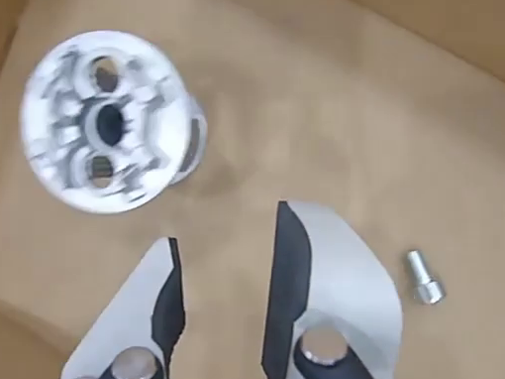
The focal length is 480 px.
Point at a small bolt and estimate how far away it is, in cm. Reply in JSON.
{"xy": [429, 286], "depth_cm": 19.8}
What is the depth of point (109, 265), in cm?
22.8
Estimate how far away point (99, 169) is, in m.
0.159
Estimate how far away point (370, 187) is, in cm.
20.1
